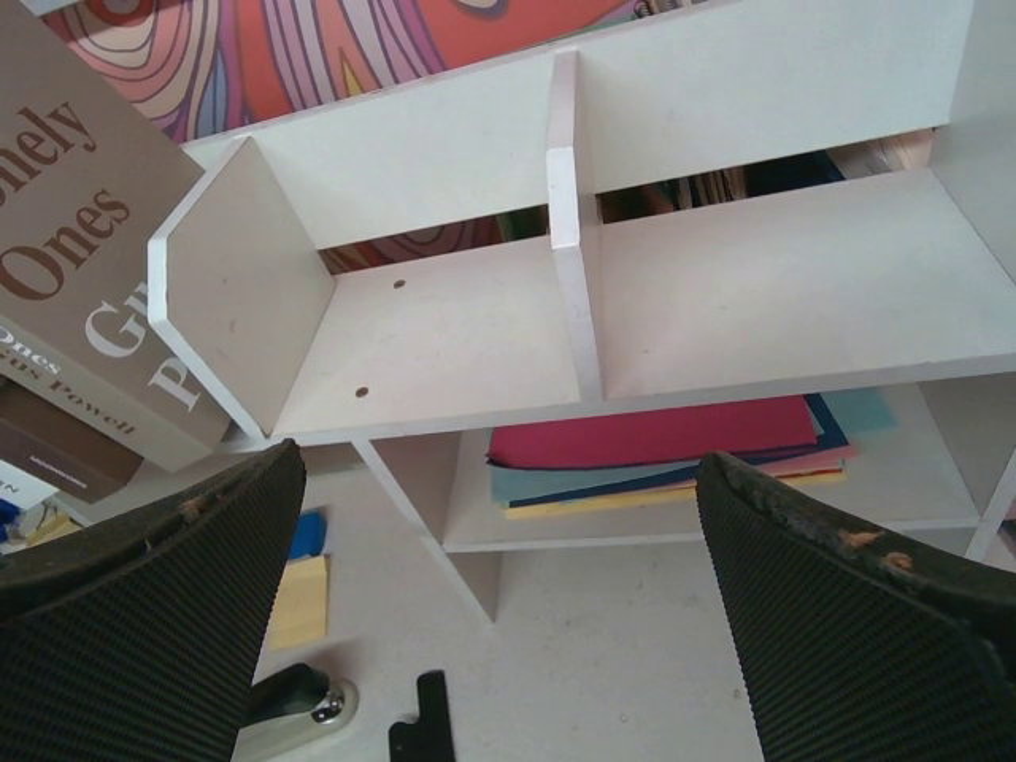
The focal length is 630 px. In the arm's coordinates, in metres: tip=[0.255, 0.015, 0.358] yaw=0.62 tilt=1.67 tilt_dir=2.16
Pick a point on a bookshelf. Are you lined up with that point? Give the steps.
Bookshelf: at (873, 281)
Where the gripper would land if it went straight down: (586, 648)
Error right in the image ≈ 0.154 m
Error up in the image ≈ 0.158 m
Image right, in the arm's axes = (cos(yaw), sin(yaw)) = (cos(0.62), sin(0.62)) = (0.814, 0.581)
Image up, in the arm's axes = (-sin(yaw), cos(yaw)) = (-0.581, 0.814)
Move = error right * image right + error up * image up = 0.154 * (0.814, 0.581) + 0.158 * (-0.581, 0.814) = (0.034, 0.218) m
Goal = tip + move = (0.255, 0.015) + (0.034, 0.218) = (0.289, 0.233) m
Distance to move = sqrt(0.034^2 + 0.218^2) = 0.221 m
Lined up (within 0.02 m)? 0.221 >= 0.02, so no
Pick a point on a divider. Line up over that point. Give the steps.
Divider: at (573, 205)
Where the gripper would land if it went straight down: (586, 648)
Error right in the image ≈ 0.026 m, after correcting for the viewing angle (in raw pixels, the point is left of the landing spot)
Error up in the image ≈ 0.120 m
Image right, in the arm's axes = (cos(yaw), sin(yaw)) = (cos(0.62), sin(0.62)) = (0.814, 0.581)
Image up, in the arm's axes = (-sin(yaw), cos(yaw)) = (-0.581, 0.814)
Move = error right * image right + error up * image up = 0.026 * (0.814, 0.581) + 0.120 * (-0.581, 0.814) = (-0.049, 0.113) m
Goal = tip + move = (0.255, 0.015) + (-0.049, 0.113) = (0.206, 0.128) m
Distance to move = sqrt((-0.049)^2 + 0.113^2) = 0.123 m
Lined up already (within 0.02 m)? 0.123 >= 0.02, so no
